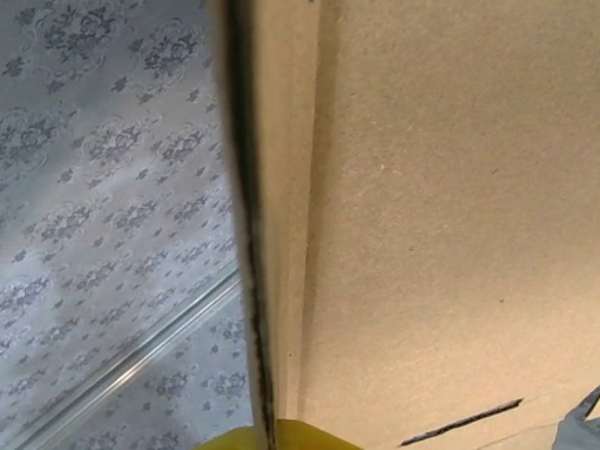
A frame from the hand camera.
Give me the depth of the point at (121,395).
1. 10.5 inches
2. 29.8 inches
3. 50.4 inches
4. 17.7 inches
2. 29.8 inches
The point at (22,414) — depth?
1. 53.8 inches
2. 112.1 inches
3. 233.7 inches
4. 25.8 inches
4. 25.8 inches
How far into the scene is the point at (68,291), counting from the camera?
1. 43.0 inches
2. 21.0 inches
2. 21.0 inches
